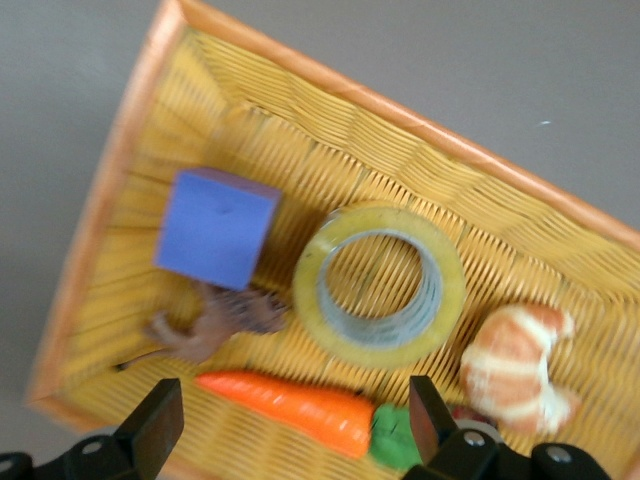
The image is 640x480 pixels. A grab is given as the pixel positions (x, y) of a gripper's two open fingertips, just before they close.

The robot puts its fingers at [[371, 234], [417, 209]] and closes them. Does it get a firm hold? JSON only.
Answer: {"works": false, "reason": "finger_hits_object"}

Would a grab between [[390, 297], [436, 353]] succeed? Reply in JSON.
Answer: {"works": true}

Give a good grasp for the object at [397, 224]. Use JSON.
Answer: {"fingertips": [[289, 311], [343, 291]]}

